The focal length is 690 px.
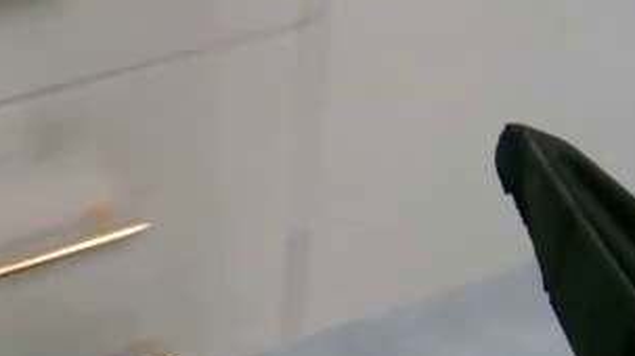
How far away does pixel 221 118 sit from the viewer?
19.12 inches

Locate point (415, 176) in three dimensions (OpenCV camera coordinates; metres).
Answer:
(0.089, -0.002, 0.686)

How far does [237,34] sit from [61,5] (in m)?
0.12

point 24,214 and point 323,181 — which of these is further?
point 323,181

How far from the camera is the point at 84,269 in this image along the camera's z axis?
55.3 cm

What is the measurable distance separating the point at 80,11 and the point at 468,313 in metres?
0.70

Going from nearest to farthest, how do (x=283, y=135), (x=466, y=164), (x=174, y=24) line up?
1. (x=174, y=24)
2. (x=283, y=135)
3. (x=466, y=164)

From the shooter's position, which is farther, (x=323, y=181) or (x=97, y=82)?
(x=323, y=181)

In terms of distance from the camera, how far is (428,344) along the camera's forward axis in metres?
0.90

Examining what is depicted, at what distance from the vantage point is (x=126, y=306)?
62.4 centimetres

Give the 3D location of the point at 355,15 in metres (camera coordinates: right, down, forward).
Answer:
(0.023, -0.111, 0.478)

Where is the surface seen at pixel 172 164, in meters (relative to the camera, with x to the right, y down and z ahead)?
(-0.108, -0.010, 0.499)

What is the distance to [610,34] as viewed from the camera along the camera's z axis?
2.163ft

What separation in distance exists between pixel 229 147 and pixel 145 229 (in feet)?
0.32

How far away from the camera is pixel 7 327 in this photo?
56.5 cm

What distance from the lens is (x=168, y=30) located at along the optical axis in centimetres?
40.8

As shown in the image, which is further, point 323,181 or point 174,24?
point 323,181

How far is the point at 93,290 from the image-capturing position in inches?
22.87

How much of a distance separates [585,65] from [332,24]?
0.31 m

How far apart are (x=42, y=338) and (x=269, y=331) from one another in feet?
0.93

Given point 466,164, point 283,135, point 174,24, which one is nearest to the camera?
point 174,24

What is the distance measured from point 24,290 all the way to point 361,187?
12.38 inches

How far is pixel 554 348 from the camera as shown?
904 mm
